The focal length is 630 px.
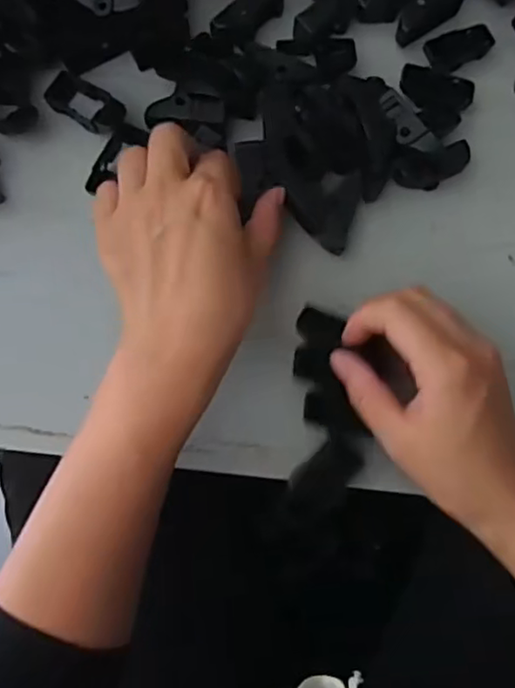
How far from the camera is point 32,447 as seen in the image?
360mm

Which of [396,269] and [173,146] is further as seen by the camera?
[396,269]

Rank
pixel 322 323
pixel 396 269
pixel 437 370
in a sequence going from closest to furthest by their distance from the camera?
pixel 437 370, pixel 322 323, pixel 396 269

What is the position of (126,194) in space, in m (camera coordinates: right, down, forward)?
(-0.066, -0.076, 0.309)

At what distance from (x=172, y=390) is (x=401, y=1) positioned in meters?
0.296

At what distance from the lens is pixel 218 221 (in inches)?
11.50

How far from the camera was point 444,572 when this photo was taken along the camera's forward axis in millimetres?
452

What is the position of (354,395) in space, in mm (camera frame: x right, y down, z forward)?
(49, 25, 320)

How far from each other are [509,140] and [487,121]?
0.018 meters

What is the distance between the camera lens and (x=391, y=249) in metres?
0.374

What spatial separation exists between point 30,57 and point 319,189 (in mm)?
196

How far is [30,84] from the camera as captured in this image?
0.372 meters

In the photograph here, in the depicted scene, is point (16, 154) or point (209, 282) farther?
point (16, 154)

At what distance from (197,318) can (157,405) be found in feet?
0.138

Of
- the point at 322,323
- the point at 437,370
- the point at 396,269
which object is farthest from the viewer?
the point at 396,269

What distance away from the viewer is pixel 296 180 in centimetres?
36.1

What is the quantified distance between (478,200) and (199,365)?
0.685ft

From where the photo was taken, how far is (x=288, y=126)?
360 mm

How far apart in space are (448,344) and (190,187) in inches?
5.57

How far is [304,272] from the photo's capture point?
36.5 centimetres

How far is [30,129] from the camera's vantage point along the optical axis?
37.9 centimetres

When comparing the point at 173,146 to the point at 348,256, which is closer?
the point at 173,146

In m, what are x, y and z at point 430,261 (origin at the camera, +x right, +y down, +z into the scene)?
(0.105, -0.051, 0.374)
